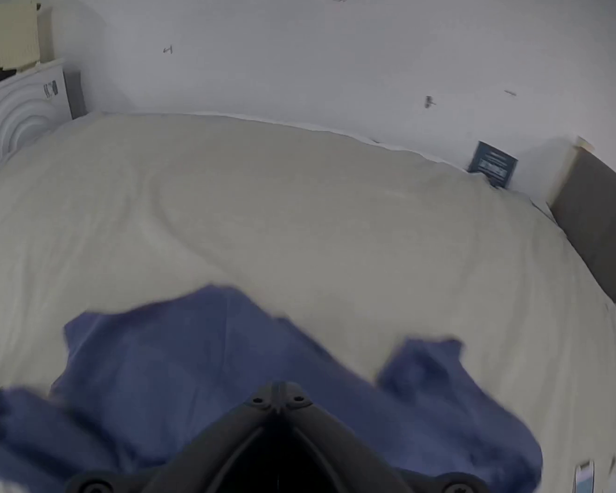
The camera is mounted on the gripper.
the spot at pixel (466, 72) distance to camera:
0.63 metres
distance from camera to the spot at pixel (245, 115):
0.82 metres
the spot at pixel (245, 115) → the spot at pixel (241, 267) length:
0.71 metres
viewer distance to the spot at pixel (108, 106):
0.95 metres
